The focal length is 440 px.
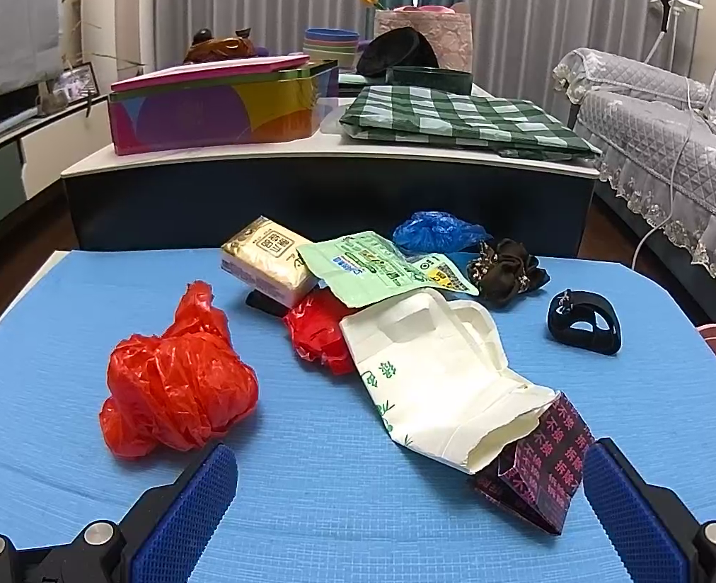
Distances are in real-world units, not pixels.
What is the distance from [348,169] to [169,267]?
0.20m

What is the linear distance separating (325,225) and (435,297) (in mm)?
178

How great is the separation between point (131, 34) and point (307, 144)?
1802 mm

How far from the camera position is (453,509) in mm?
203

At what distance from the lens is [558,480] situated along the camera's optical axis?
0.19 meters

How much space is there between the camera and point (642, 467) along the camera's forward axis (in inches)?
8.24

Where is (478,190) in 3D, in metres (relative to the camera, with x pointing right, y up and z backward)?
(0.112, 0.096, -0.395)

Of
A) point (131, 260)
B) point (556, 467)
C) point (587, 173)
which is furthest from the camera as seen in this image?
point (131, 260)

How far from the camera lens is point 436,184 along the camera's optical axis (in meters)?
0.40

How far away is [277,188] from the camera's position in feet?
1.34

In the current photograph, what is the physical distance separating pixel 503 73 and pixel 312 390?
2153 mm

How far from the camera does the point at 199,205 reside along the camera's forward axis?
0.42 metres

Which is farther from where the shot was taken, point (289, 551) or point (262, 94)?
point (262, 94)

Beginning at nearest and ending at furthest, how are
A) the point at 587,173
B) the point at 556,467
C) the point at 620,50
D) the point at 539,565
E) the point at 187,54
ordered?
the point at 539,565 < the point at 556,467 < the point at 587,173 < the point at 187,54 < the point at 620,50

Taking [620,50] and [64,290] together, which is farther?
[620,50]

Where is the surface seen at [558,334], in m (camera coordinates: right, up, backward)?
(0.154, -0.032, -0.309)

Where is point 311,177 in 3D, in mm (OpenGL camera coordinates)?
(-45, 108, -402)

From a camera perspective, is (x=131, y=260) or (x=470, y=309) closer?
(x=470, y=309)

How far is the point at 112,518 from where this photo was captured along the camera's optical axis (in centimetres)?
19.1

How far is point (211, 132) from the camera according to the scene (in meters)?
0.42

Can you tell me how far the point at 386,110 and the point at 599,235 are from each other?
103.2 cm

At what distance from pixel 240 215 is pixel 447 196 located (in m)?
0.20

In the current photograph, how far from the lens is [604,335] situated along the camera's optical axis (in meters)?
0.30
